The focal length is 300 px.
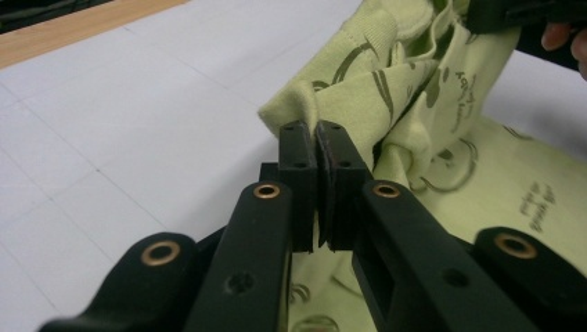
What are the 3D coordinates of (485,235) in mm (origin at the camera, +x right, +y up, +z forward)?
(42, -15, 65)

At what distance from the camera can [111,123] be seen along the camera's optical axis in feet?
0.74

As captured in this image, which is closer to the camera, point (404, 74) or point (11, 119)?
point (404, 74)

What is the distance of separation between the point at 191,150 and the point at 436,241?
0.626ft

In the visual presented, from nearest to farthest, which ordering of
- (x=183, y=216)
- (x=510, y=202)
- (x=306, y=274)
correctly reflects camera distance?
(x=306, y=274) → (x=183, y=216) → (x=510, y=202)

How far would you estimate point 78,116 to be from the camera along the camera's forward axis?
0.748ft

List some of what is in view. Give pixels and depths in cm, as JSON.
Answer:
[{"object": "garment", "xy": [360, 83], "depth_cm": 14.6}]

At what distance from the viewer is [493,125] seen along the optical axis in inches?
10.21

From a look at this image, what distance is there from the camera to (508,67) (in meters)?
0.33

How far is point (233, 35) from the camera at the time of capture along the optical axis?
0.32m

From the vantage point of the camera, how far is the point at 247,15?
353 millimetres

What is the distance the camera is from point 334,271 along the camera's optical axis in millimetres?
167

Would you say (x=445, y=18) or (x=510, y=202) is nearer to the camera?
(x=445, y=18)

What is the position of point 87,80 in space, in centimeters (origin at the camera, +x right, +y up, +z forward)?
(-17.6, 7.3, 25.5)

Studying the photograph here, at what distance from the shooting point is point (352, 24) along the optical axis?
0.16m

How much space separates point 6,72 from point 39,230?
0.557ft

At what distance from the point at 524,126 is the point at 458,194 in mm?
125

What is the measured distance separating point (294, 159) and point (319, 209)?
0.02m
